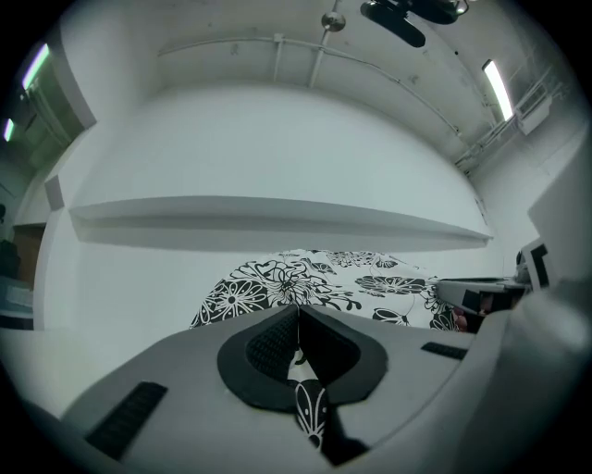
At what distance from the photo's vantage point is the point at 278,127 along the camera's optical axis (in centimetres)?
35.5

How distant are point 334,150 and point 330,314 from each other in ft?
1.533

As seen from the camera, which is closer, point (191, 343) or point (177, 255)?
point (191, 343)

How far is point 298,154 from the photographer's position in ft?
1.240

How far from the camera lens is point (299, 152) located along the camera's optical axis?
0.377m

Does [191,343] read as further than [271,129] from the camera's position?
No

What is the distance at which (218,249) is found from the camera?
38.2cm

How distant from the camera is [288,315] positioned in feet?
0.287

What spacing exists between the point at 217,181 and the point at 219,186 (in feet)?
0.046

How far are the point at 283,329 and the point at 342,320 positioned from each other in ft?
0.125

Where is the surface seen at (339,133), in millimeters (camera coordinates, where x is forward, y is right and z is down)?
(396, 142, -347)

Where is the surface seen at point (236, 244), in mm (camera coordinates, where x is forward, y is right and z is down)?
(394, -178, 24)

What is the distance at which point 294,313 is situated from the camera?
0.307ft

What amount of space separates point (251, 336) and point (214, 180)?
0.401 metres

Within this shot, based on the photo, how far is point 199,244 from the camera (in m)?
0.366

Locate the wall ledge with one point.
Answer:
(277, 214)

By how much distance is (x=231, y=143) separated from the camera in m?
0.331

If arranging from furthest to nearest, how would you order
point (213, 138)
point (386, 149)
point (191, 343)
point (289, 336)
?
point (386, 149), point (213, 138), point (289, 336), point (191, 343)
